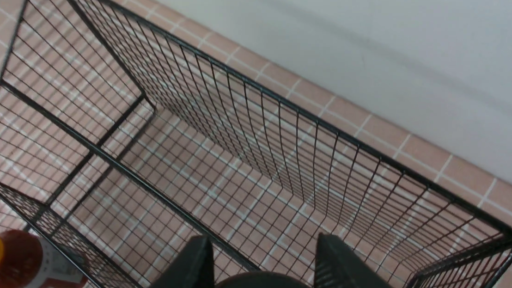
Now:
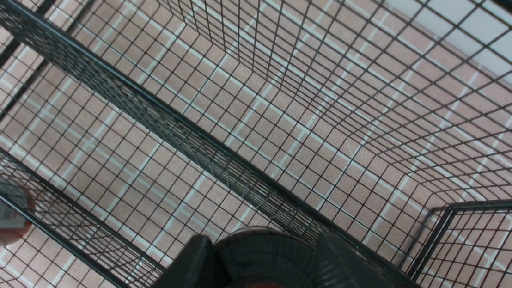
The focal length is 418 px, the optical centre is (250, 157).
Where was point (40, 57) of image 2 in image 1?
[106, 164]
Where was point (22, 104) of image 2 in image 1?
[91, 197]
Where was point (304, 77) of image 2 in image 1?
[295, 172]
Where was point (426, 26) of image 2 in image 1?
[391, 129]
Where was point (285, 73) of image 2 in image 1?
[280, 169]
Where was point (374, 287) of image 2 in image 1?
on the gripper
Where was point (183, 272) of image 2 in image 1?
on the gripper
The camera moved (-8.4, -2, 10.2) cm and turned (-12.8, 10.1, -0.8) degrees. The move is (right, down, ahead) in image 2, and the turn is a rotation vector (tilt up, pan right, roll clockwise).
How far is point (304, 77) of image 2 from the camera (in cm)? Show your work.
In image 1: (295, 172)
Lens distortion: small
Corrected for the turn = (295, 172) rotated by (12.8, -10.1, 0.8) degrees = (221, 78)
Shift in x = 221 - 304 = -83 px
Pixels from centre = 221 - 250 = -29 px
Depth = (focal length * move right - pixels from centre * move ahead) / shift = (418 * (-8.4) - (-29) * 10.2) / (-83) = (-3511.2 - (-295.8)) / (-83) = -3215.4 / (-83) = 38.7 cm
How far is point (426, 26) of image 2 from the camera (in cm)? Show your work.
In image 1: (391, 129)
Lens distortion: small
Corrected for the turn = (391, 129) rotated by (12.8, -10.1, 0.8) degrees = (317, 37)
Shift in x = 317 - 426 = -109 px
Pixels from centre = 317 - 250 = 67 px
Depth = (focal length * move right - pixels from centre * move ahead) / shift = (418 * (-8.4) - 67 * 10.2) / (-109) = (-3511.2 - 683.4) / (-109) = -4194.6 / (-109) = 38.5 cm
